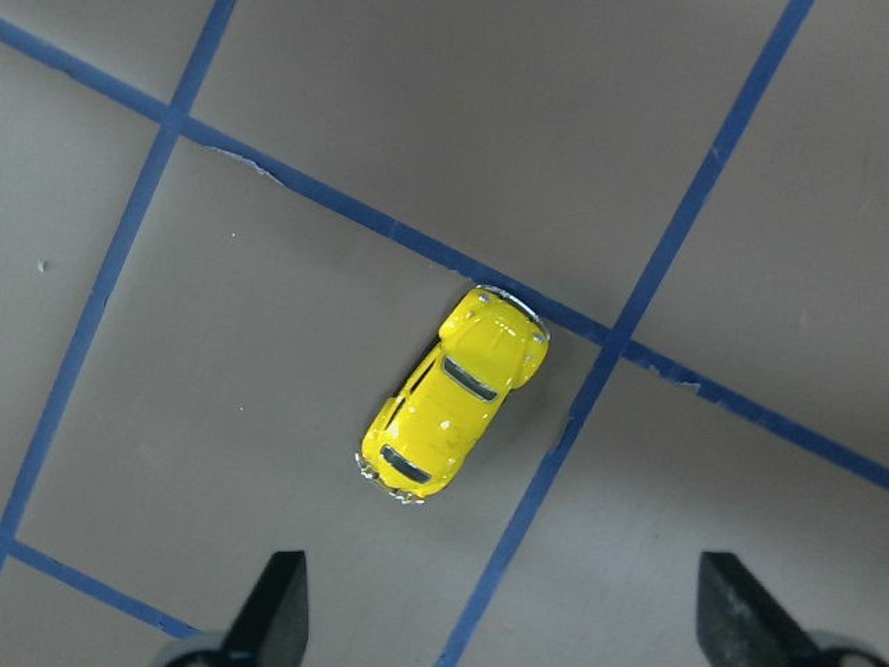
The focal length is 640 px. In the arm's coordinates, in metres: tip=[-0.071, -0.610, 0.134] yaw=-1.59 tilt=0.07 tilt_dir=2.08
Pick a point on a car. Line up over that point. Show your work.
Car: at (489, 348)
Spot straight below the gripper: (494, 422)
Gap right in the image ≈ -0.002 m
Gap up in the image ≈ 0.037 m
Image right, in the arm's axes = (cos(yaw), sin(yaw)) = (cos(-1.59), sin(-1.59)) = (-0.019, -1.000)
Image up, in the arm's axes = (-sin(yaw), cos(yaw)) = (1.000, -0.019)
Move = gap right × image right + gap up × image up = -0.002 × (-0.019, -1.000) + 0.037 × (1.000, -0.019) = (0.037, 0.001) m
Target = tip + move = (-0.071, -0.610) + (0.037, 0.001) = (-0.034, -0.609) m
Length of the move = √(0.037² + 0.001²) = 0.037 m
Lined up to begin with (within 0.02 m)? 0.037 ≥ 0.02, so no
